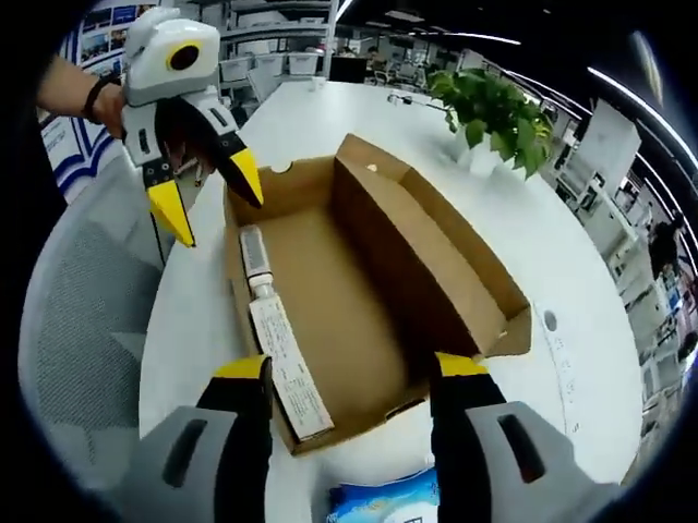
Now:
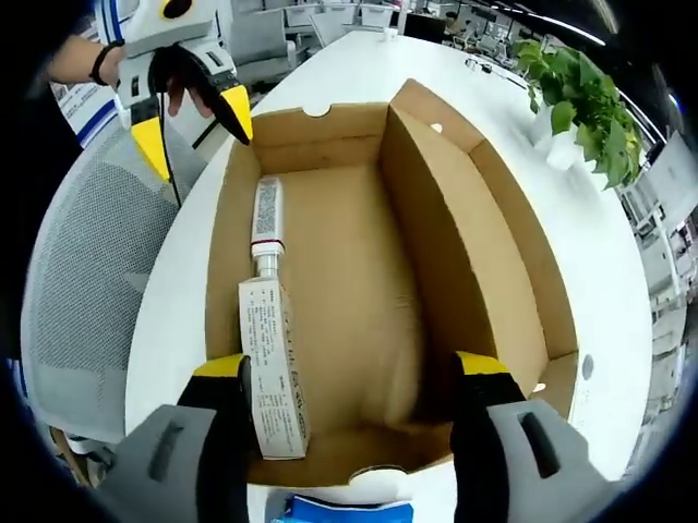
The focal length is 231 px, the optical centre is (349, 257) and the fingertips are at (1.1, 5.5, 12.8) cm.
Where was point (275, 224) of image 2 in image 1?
[264, 261]
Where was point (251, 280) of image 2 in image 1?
[258, 300]
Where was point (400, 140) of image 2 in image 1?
[348, 183]
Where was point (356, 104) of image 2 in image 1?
[310, 159]
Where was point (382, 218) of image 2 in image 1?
[345, 245]
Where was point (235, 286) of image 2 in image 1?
[244, 308]
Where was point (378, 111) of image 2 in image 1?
[328, 163]
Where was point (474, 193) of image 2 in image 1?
[411, 211]
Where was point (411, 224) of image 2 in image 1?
[369, 246]
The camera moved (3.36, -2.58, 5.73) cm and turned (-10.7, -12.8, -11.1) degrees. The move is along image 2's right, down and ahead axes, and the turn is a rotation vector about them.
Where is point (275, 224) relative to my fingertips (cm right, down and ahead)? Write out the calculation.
Same point in image 1: (264, 261)
Lens distortion: small
Corrected for the turn = (264, 261) rotated by (10.7, 12.8, 11.1) degrees = (323, 207)
Disparity in x = 323 - 275 = 48 px
Pixels from centre = 323 - 349 = -26 px
Depth = (focal length * move right - pixels from centre * move ahead) / disparity = (231 * 3.36 - (-26) * 5.73) / 48 = (776.16 - (-148.98)) / 48 = 925.14 / 48 = 19.3 cm
Right of the camera ~ -6.5 cm
Down from the camera ~ -2.9 cm
From the fingertips = (right, down, depth) - fingertips = (-6.5, -2.9, 19.3) - (1.1, 5.5, 12.8) = (-7.6, -8.4, 6.5) cm
Between the fingers? no
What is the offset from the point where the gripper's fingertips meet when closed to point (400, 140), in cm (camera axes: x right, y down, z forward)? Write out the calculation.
Same point in image 1: (348, 183)
Lens distortion: too large to triangulate
Depth ~ 19.4 cm
Right of the camera ~ 4.8 cm
Down from the camera ~ -11.1 cm
From the fingertips = (right, down, depth) - fingertips = (4.8, -11.1, 19.4) - (1.1, 5.5, 12.8) = (3.7, -16.6, 6.6) cm
Between the fingers? no
